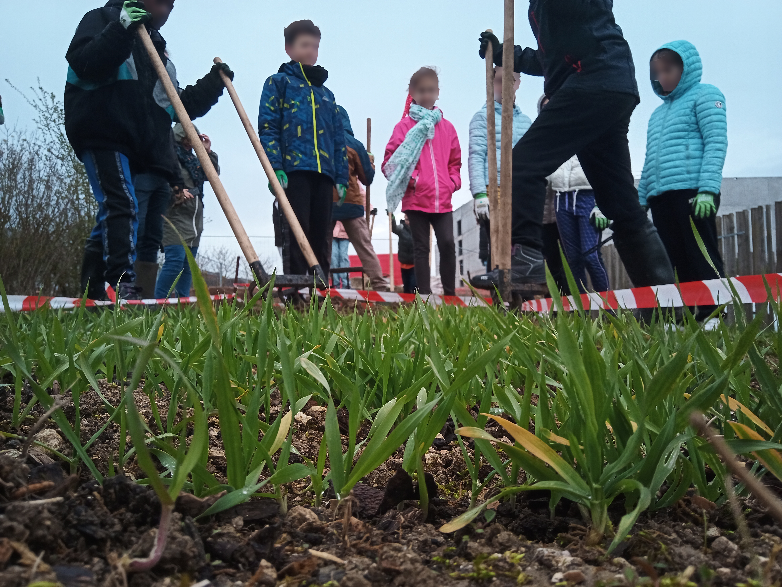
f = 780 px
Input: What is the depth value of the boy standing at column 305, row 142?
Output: 3.84 m
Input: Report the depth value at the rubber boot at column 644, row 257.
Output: 3.04 m
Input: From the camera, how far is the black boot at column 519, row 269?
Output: 3.05 m
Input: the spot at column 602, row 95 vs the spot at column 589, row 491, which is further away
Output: The spot at column 602, row 95
